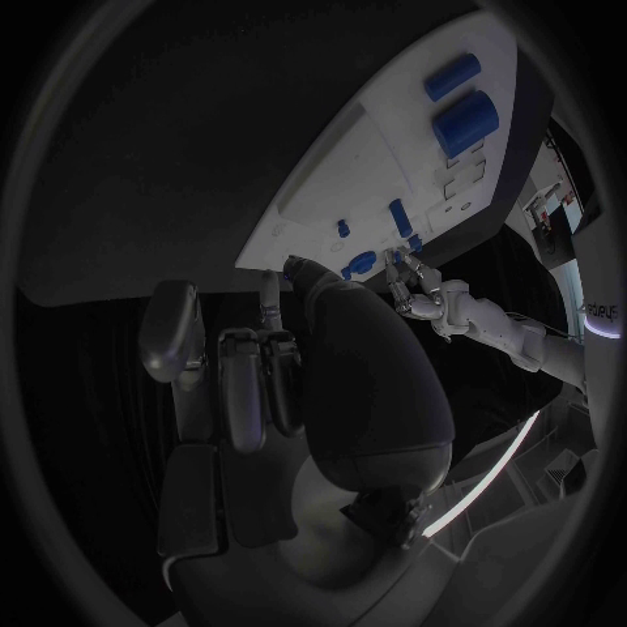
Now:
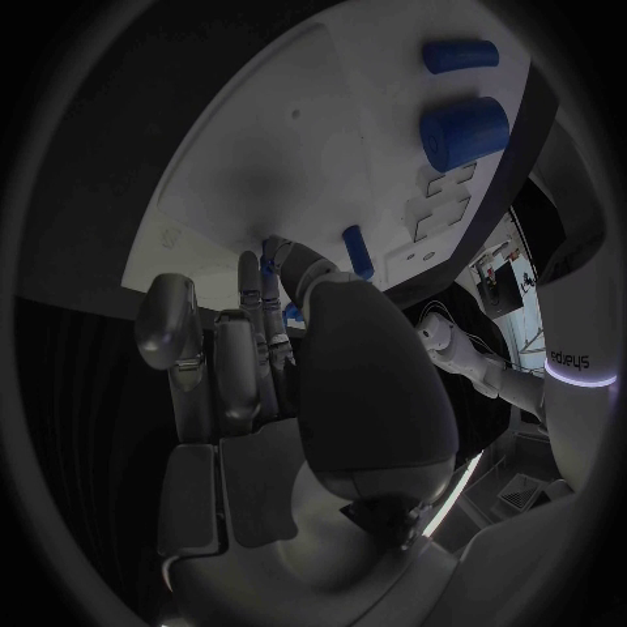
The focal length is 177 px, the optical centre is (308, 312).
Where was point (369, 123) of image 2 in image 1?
[396, 138]
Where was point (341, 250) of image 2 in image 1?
[389, 217]
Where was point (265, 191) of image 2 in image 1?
[340, 194]
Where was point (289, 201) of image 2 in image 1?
[354, 196]
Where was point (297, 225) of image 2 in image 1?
[359, 207]
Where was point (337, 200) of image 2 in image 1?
[383, 188]
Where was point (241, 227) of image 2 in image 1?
[326, 216]
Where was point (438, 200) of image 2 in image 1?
[458, 168]
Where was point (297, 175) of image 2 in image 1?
[358, 182]
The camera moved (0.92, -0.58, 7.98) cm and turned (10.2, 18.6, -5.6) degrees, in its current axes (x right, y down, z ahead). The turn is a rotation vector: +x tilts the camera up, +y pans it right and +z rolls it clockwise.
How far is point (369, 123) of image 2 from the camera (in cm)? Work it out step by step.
In image 1: (396, 138)
Lens distortion: too large to triangulate
Estimated depth ≈ 7.6 cm
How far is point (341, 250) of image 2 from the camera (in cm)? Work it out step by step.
In image 1: (389, 217)
Lens distortion: too large to triangulate
Estimated depth ≈ 16.5 cm
